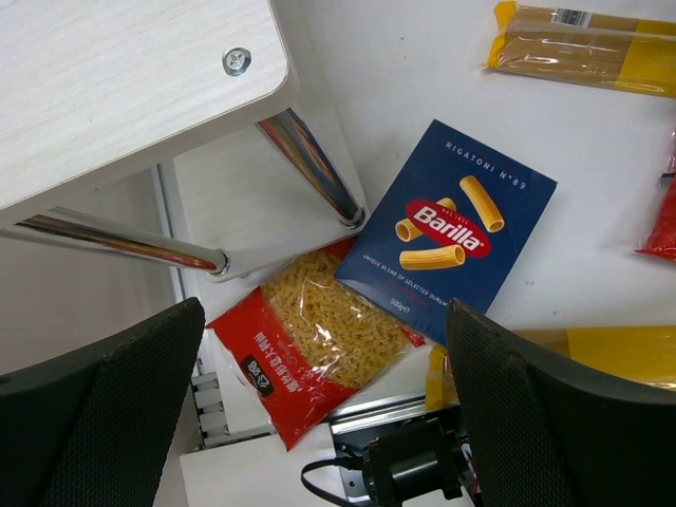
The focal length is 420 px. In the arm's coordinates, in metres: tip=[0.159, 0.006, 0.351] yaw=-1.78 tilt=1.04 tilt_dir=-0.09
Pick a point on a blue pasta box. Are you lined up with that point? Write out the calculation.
Blue pasta box: pixel (445, 237)
Where the gripper would land if it went straight down: (383, 313)
Gap right in the image ≈ 0.058 m
Gap up in the image ≈ 0.072 m
Image right, in the arm's axes = (cos(yaw), sin(yaw)) = (cos(-1.78), sin(-1.78)) = (-0.208, -0.978)
Image up, in the arm's axes = (-sin(yaw), cos(yaw)) = (0.978, -0.208)
Move = gap right * image right + gap up * image up = 0.058 * (-0.208, -0.978) + 0.072 * (0.978, -0.208) = (0.058, -0.072) m
Target = tip + move = (0.159, 0.006) + (0.058, -0.072) = (0.217, -0.066) m
Length of the move = sqrt(0.058^2 + (-0.072)^2) = 0.092 m
Lined up (within 0.02 m)? 0.092 >= 0.02, so no
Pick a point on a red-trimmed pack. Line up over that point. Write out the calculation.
Red-trimmed pack: pixel (306, 340)
Where the gripper would land if it went straight down: (383, 313)
Gap right in the image ≈ -0.089 m
Gap up in the image ≈ -0.029 m
Image right, in the arm's axes = (cos(yaw), sin(yaw)) = (cos(-1.78), sin(-1.78)) = (-0.208, -0.978)
Image up, in the arm's axes = (-sin(yaw), cos(yaw)) = (0.978, -0.208)
Move = gap right * image right + gap up * image up = -0.089 * (-0.208, -0.978) + (-0.029) * (0.978, -0.208) = (-0.010, 0.093) m
Target = tip + move = (0.159, 0.006) + (-0.010, 0.093) = (0.149, 0.099) m
Length of the move = sqrt((-0.010)^2 + 0.093^2) = 0.094 m
Lined up already (within 0.02 m)? 0.094 >= 0.02, so no
